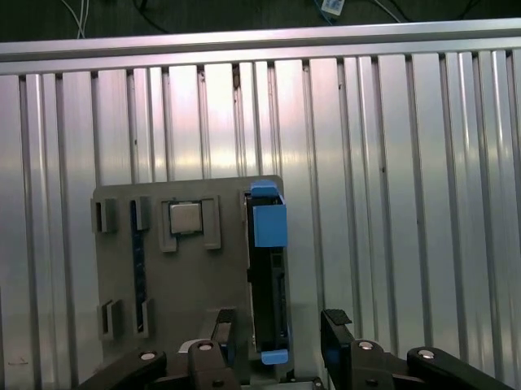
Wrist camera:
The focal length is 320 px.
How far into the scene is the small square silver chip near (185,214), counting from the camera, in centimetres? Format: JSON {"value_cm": 34.3}
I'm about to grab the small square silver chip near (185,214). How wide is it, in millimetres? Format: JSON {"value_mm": 31}
